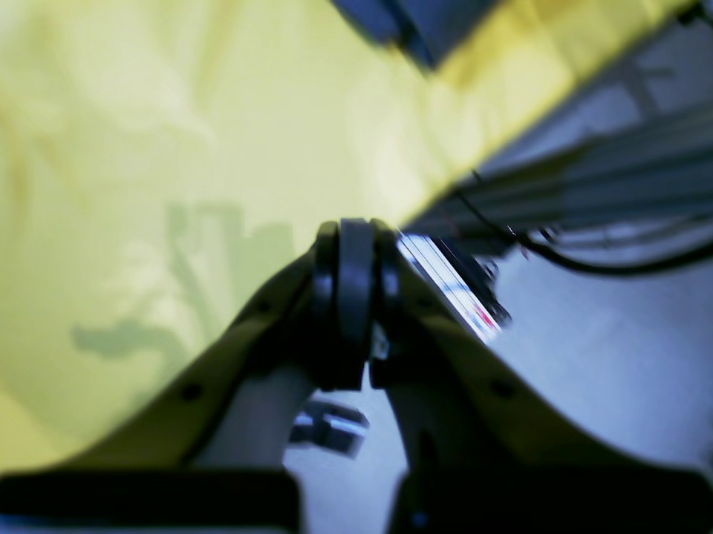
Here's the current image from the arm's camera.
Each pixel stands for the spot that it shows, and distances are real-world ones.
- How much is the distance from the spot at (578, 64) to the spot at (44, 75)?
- About 342 mm.
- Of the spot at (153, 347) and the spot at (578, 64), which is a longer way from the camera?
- The spot at (578, 64) is further away.
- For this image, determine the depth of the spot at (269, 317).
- That's 86 mm.
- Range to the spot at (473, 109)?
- 271 mm or so.
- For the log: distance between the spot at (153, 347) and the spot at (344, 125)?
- Close to 177 mm.
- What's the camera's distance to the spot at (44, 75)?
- It's roughly 221 mm from the lens.
